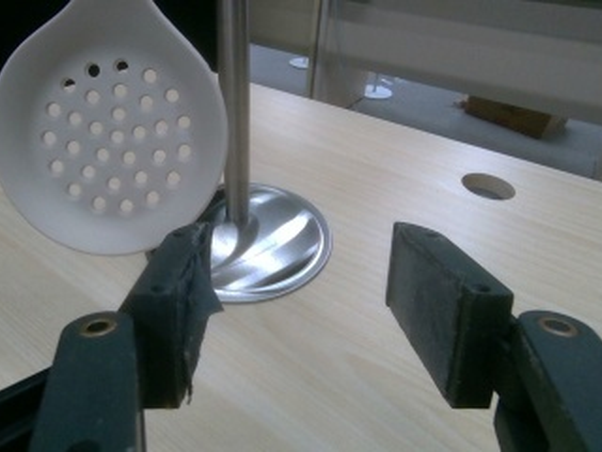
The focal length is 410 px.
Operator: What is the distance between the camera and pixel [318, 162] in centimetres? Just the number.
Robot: 42.9
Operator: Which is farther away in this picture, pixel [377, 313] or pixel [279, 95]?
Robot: pixel [279, 95]
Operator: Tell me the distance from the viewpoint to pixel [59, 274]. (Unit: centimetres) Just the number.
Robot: 27.9
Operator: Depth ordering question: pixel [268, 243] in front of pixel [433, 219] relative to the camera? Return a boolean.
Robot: true
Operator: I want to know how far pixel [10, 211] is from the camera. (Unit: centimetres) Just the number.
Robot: 32.7
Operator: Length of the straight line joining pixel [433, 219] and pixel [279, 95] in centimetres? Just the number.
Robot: 30.3
